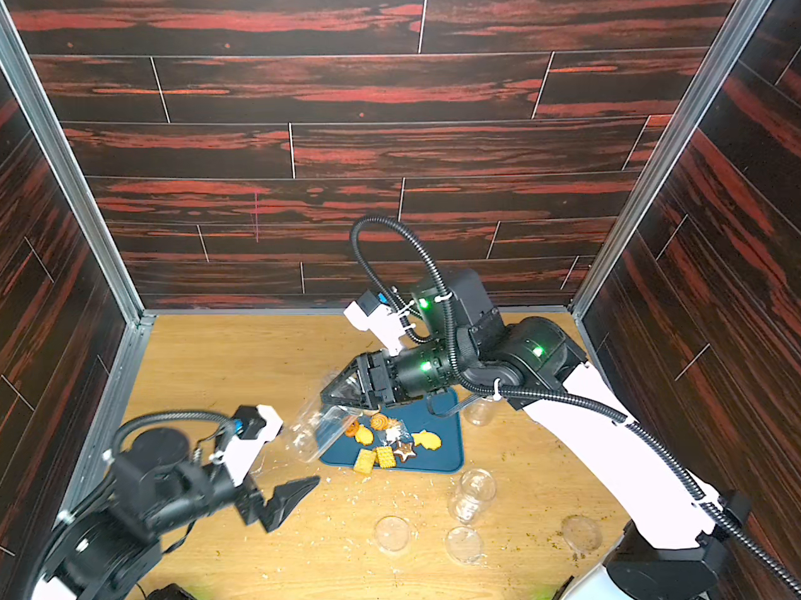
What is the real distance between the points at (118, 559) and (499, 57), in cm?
91.7
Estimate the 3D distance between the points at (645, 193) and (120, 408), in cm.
124.2
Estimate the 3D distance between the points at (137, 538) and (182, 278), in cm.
80.5
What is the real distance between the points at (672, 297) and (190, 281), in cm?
107.0
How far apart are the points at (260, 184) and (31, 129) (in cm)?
42.6
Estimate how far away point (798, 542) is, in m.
0.67
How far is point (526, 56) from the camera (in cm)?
78.6
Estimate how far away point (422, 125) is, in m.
0.87
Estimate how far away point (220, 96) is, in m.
0.83
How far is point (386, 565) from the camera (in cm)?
82.9
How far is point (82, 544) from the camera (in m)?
0.45
